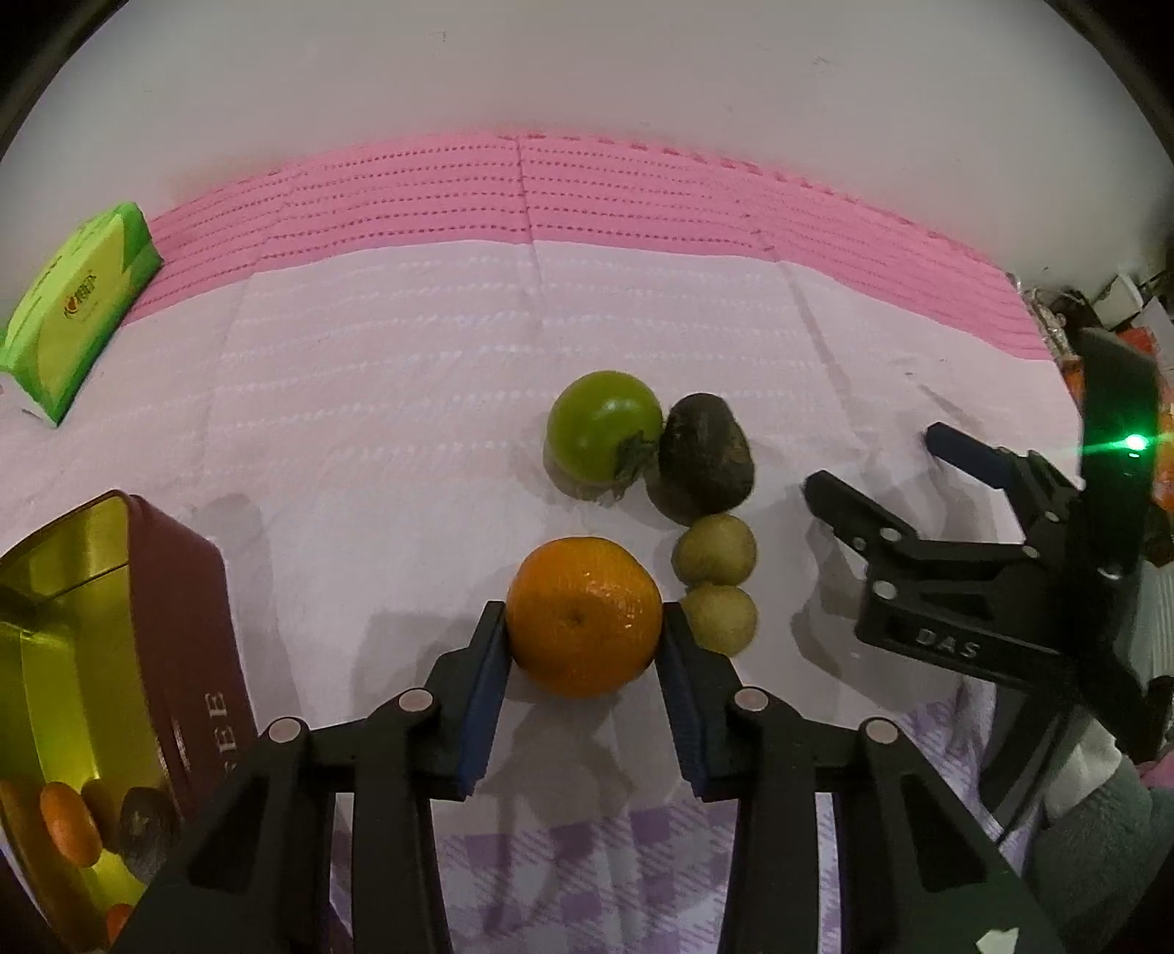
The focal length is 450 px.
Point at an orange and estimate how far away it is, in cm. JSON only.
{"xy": [585, 610], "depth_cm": 9.9}
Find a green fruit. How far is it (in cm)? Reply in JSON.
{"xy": [715, 551], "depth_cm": 13.2}
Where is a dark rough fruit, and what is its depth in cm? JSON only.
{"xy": [706, 465], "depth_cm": 13.4}
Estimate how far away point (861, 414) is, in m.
0.192
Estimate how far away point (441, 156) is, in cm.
22.9
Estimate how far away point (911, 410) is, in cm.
20.3
